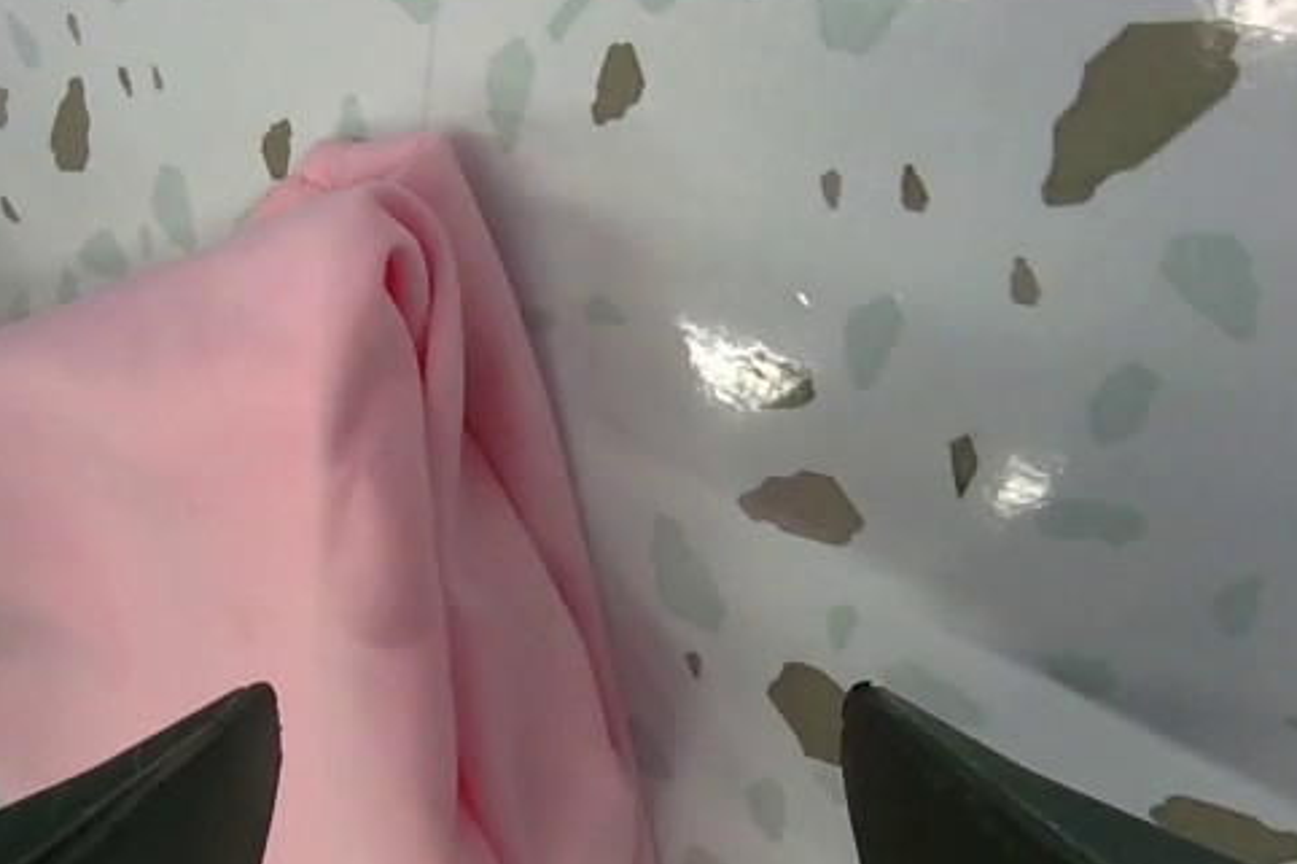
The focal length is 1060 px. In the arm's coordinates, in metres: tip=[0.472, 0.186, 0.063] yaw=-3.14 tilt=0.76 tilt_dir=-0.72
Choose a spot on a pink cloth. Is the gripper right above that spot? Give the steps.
Pink cloth: pixel (267, 461)
Going straight down, the gripper lands at: (724, 592)
Error right in the image ≈ -0.073 m
Error up in the image ≈ 0.020 m
Image right, in the arm's axes = (cos(yaw), sin(yaw)) = (cos(-3.14), sin(-3.14)) = (-1.000, -0.002)
Image up, in the arm's axes = (-sin(yaw), cos(yaw)) = (0.002, -1.000)
Move = error right × image right + error up × image up = -0.073 × (-1.000, -0.002) + 0.020 × (0.002, -1.000) = (0.073, -0.020) m
Target = tip + move = (0.472, 0.186) + (0.073, -0.020) = (0.545, 0.166) m
Distance to move = √(0.073² + (-0.020)²) = 0.076 m
Lined up (within 0.02 m)? 0.076 ≥ 0.02, so no
